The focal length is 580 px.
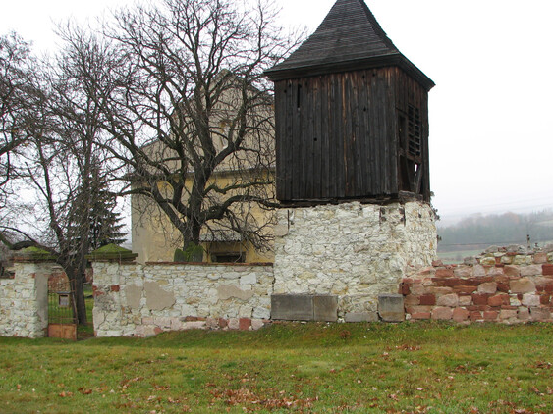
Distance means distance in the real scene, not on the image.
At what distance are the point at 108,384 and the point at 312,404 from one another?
3378 mm

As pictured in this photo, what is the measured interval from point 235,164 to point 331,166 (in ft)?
21.7

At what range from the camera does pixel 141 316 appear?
46.3 feet

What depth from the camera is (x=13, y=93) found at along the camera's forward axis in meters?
18.1

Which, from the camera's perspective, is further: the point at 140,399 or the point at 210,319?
the point at 210,319

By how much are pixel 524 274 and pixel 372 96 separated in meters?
4.84

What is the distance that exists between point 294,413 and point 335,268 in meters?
6.10

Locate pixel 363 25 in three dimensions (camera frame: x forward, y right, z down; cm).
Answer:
(1349, 205, -428)

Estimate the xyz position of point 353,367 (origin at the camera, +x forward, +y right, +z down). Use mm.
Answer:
(8585, 1144, 2397)

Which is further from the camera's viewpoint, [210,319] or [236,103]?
[236,103]

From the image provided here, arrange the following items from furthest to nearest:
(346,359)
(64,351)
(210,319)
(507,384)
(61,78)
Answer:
(61,78)
(210,319)
(64,351)
(346,359)
(507,384)

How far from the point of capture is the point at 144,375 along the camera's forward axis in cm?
898

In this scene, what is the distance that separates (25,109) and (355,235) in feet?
34.3

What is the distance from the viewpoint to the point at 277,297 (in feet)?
41.8

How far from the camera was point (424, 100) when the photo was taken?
47.6ft

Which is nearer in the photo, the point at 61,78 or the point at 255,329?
the point at 255,329

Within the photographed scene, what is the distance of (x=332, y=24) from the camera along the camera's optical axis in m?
14.0

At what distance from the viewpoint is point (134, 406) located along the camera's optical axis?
7.13m

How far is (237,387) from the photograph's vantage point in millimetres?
7939

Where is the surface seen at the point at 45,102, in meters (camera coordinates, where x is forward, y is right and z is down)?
(16.04, -6.38, -2.89)

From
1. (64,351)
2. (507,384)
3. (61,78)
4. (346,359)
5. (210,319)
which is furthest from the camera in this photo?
(61,78)

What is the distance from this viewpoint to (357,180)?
12.6 metres

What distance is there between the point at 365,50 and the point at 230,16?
17.7 feet
